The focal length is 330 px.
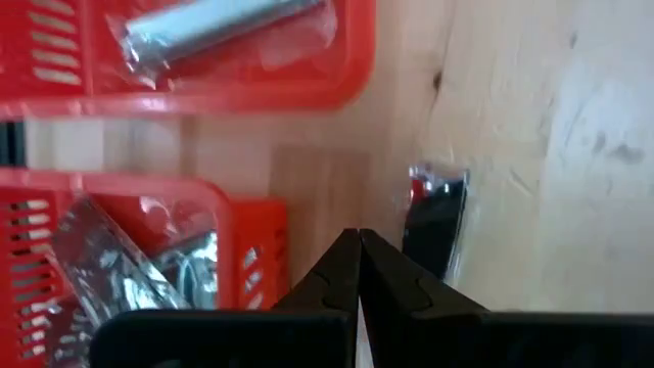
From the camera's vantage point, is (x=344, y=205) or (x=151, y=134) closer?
(x=344, y=205)

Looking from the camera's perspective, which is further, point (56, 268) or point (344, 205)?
point (56, 268)

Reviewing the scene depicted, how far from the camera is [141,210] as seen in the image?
139 mm

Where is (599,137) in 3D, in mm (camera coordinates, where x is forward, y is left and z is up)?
(92, -76, 14)

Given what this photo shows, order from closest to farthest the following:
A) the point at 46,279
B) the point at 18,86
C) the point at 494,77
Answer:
the point at 494,77 → the point at 18,86 → the point at 46,279

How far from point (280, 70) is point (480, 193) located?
0.08 meters

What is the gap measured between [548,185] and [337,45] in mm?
79

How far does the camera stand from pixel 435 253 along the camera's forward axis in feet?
0.36

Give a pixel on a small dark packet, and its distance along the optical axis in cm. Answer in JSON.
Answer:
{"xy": [434, 224], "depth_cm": 10.9}

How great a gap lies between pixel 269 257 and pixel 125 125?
0.312ft

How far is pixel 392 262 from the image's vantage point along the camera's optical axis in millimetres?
79

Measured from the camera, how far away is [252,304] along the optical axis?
4.06 inches

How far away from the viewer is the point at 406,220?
0.11m

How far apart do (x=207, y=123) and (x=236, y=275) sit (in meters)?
0.07

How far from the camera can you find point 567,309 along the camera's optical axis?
0.10m

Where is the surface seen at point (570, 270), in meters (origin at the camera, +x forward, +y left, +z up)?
(0.098, -0.072, -0.025)

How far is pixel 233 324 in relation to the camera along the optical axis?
0.03 meters

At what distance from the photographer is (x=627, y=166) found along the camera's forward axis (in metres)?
0.09
